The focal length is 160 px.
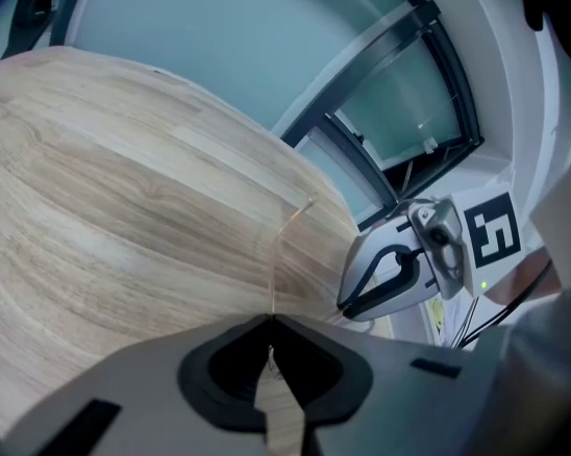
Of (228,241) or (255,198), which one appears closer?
(228,241)

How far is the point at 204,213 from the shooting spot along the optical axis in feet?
0.44

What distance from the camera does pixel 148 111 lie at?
0.498 ft

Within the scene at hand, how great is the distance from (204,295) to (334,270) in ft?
0.64

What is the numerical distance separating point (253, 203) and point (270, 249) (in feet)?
0.21

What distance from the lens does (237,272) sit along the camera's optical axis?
0.12 m

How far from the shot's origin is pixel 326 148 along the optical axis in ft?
2.68

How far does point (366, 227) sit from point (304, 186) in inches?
40.42

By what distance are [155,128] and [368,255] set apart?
0.29m

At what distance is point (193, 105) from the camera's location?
0.25 m

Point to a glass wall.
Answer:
(248, 57)

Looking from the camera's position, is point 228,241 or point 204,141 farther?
point 204,141

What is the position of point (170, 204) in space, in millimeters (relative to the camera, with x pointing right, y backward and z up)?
(-98, -114, 22)

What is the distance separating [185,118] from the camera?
0.20m

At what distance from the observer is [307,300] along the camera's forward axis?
0.529ft

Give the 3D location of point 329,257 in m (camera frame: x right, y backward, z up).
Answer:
(0.071, -0.246, -0.047)

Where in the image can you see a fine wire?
[273, 262]

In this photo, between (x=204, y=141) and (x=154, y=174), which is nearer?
(x=154, y=174)

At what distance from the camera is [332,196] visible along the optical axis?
0.48 m
